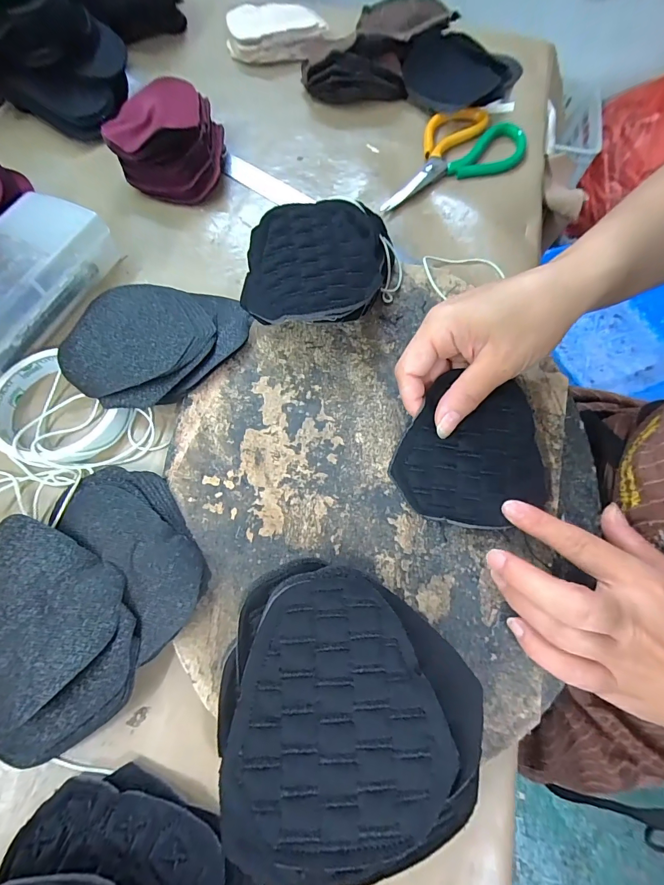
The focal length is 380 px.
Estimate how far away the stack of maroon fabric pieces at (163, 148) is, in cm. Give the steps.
Opposite edges: (139, 90), (203, 201)
Real size ≈ 12.6 cm
Size in pixels = √((203 − 139)² + (201 − 90)²) = 128 px
Depth = focal length × real size ÷ size in pixels = 380 × 12.6 ÷ 128 = 37.4 cm
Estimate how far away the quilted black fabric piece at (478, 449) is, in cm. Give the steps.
Opposite edges: (460, 370), (460, 526)
Real size ≈ 10.2 cm
Size in pixels = 526 − 370 = 156 px
Depth = focal length × real size ÷ size in pixels = 380 × 10.2 ÷ 156 = 24.8 cm
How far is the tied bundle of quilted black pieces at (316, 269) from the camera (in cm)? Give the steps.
Opposite edges: (247, 262), (393, 262)
Real size ≈ 11.5 cm
Size in pixels = 393 − 247 = 146 px
Depth = focal length × real size ÷ size in pixels = 380 × 11.5 ÷ 146 = 29.9 cm
